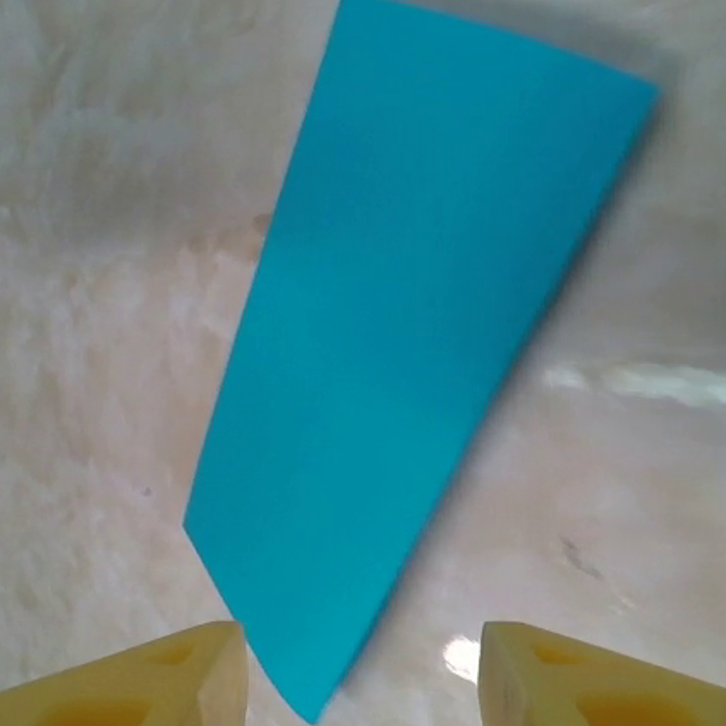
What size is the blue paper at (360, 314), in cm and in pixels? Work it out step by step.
Real size ≈ 19.7 cm
Endpoints: (218, 585), (507, 34)
Apparent size = sqrt((507 - 218)^2 + (585 - 34)^2) = 622 px
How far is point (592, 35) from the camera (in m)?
0.155
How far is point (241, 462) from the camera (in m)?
0.235
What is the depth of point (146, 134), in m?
0.268
